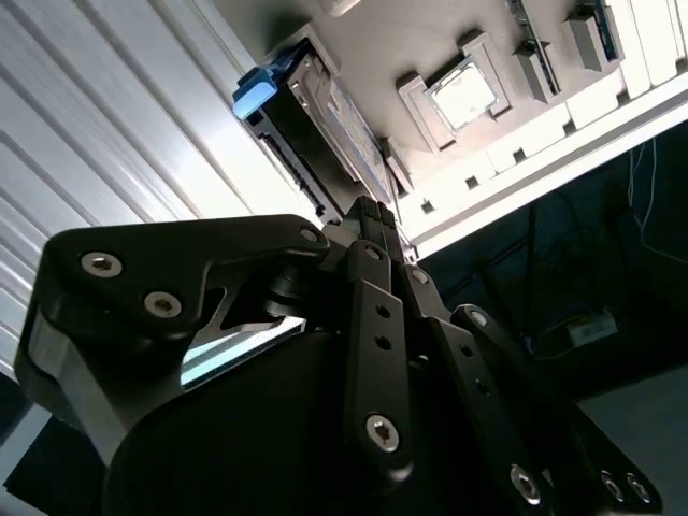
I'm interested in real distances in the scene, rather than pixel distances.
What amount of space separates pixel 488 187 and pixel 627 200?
3.795 feet

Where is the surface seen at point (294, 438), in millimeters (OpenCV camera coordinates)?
(-8, 29, 67)

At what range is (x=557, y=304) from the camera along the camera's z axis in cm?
142.9

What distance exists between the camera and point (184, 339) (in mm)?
71

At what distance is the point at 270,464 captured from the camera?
6.1cm

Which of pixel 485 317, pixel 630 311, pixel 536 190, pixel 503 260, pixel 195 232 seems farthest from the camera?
pixel 630 311

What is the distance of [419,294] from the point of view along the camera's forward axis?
118 millimetres

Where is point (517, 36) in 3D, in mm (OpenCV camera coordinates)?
(115, -144, 276)

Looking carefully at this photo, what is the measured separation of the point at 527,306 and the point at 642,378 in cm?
73.0

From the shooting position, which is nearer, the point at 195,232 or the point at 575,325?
the point at 195,232

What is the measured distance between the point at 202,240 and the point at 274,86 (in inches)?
3.04

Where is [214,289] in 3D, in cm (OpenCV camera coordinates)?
(-2.8, 0.7, 9.4)

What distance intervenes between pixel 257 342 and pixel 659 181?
1.319 meters

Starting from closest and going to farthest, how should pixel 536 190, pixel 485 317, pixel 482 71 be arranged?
1. pixel 485 317
2. pixel 482 71
3. pixel 536 190

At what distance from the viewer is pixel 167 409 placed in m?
0.062

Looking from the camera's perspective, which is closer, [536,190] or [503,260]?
[536,190]

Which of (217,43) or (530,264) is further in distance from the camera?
(530,264)

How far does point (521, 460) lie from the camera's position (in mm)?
72

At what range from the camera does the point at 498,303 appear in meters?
1.392

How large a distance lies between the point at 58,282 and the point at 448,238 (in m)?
0.324

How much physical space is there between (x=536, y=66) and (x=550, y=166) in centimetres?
9.2

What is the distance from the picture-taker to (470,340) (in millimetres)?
101

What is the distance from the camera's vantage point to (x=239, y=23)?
0.274 metres
